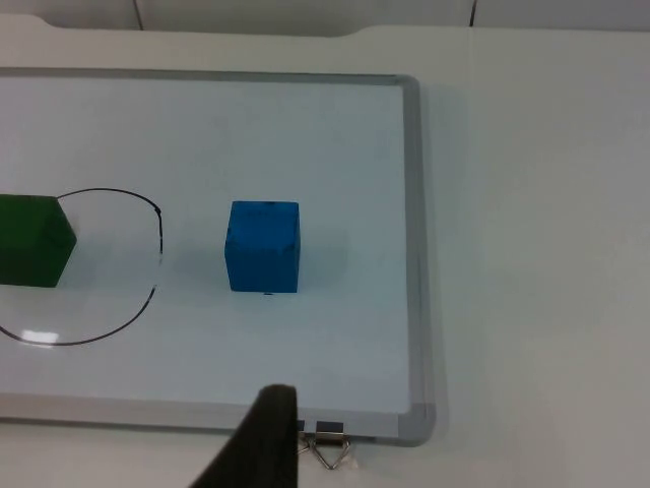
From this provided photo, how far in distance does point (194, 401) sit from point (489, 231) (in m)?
0.267

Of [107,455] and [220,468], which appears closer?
[220,468]

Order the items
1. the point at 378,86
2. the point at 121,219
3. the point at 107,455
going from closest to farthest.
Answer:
the point at 107,455 → the point at 121,219 → the point at 378,86

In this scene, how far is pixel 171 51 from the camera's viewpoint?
69.3 centimetres

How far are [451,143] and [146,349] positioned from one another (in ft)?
1.079

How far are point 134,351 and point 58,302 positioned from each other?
79mm

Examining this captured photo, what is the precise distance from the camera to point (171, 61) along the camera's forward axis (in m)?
0.680

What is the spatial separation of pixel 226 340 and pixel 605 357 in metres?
0.263

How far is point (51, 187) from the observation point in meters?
0.548

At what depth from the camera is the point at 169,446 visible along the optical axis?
0.398 metres

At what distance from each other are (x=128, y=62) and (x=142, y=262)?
0.299 meters

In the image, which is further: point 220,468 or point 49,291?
point 49,291

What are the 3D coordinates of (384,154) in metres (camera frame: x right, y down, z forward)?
(0.055, -0.098, 0.562)

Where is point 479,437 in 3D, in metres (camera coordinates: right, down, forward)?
(0.099, 0.112, 0.395)

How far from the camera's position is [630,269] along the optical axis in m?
0.476

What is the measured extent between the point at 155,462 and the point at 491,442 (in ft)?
0.693

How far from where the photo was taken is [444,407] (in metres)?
0.409

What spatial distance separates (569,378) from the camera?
42.0 centimetres

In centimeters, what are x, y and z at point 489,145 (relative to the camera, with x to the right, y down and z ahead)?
(15.2, -10.7, 57.4)

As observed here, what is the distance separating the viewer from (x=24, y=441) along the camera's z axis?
0.404m

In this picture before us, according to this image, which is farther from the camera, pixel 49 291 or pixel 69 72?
pixel 69 72

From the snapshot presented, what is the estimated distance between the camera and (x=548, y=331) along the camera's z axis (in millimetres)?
444

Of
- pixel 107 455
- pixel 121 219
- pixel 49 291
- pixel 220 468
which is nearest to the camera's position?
pixel 220 468
